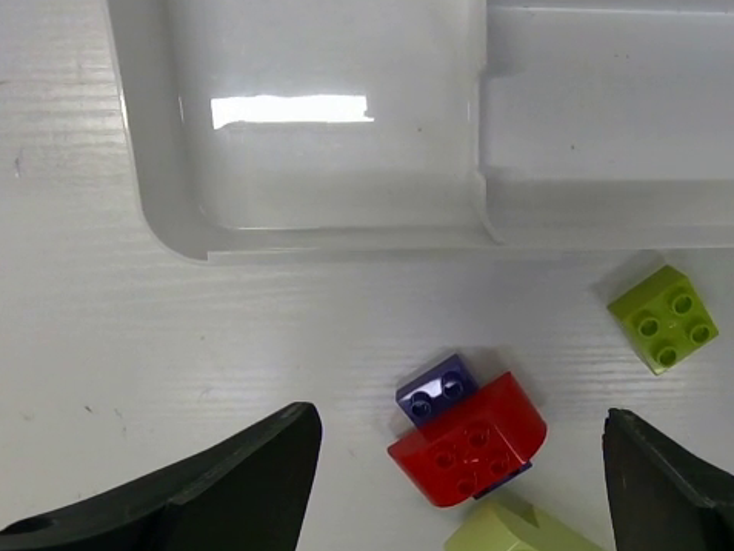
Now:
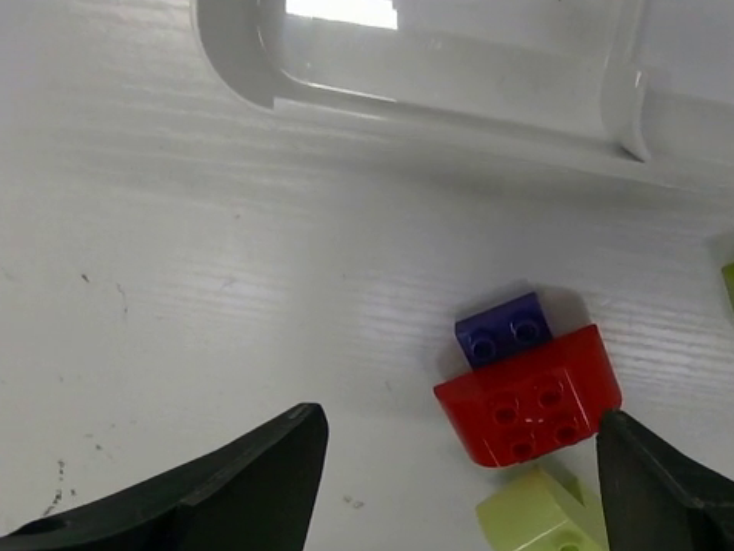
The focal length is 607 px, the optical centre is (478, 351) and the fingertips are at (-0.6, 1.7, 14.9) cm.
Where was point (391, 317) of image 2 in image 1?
[344, 396]
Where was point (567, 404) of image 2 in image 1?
[495, 443]
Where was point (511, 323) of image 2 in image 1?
[440, 383]
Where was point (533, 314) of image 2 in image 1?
[456, 373]
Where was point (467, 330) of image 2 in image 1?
[407, 395]
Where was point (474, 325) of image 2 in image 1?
[412, 390]
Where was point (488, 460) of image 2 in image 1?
[442, 502]
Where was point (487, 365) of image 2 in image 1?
[426, 421]
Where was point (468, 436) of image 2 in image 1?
[422, 483]
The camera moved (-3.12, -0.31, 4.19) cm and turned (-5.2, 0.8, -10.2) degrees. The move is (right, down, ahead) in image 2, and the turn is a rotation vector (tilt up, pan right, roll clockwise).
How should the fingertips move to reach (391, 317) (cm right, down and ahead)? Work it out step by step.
Match in image 1: (344, 396)
Lens distortion: small
Without the rotation = (344, 396) rotated by (5.2, -0.8, 10.2) degrees = (334, 316)
Shift in x = 334 - 391 = -57 px
Pixels from centre = 334 - 478 = -144 px
Depth = (focal length * move right - pixels from centre * move ahead) / shift = (607 * (-3.12) - (-144) * 4.19) / (-57) = (-1893.84 - (-603.36)) / (-57) = -1290.48 / (-57) = 22.6 cm
Right of the camera = (x - centre x) * depth / focal length = (391 - 478) * 22.6 / 607 = -3.2 cm
Down from the camera = (y - centre y) * depth / focal length = (317 - 351) * 22.6 / 607 = -1.3 cm
From the fingertips = (right, down, depth) - fingertips = (-3.2, -1.3, 22.6) - (-0.6, 1.7, 14.9) = (-2.6, -3.0, 7.7) cm
Between the fingers? no
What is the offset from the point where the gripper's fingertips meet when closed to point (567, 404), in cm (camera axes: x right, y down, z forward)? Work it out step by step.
Match in image 1: (495, 443)
Lens distortion: small
Without the rotation = (495, 443) rotated by (5.2, -0.8, 10.2) degrees = (475, 388)
Shift in x = 475 - 567 = -92 px
Pixels from centre = 475 - 478 = -3 px
Depth = (focal length * move right - pixels from centre * move ahead) / shift = (607 * (-3.12) - (-3) * 4.19) / (-92) = (-1893.84 - (-12.57)) / (-92) = -1881.27 / (-92) = 20.4 cm
Right of the camera = (x - centre x) * depth / focal length = (567 - 478) * 20.4 / 607 = 3.0 cm
Down from the camera = (y - centre y) * depth / focal length = (404 - 351) * 20.4 / 607 = 1.8 cm
From the fingertips = (right, down, depth) - fingertips = (3.0, 1.8, 20.4) - (-0.6, 1.7, 14.9) = (3.6, 0.1, 5.5) cm
Between the fingers? no
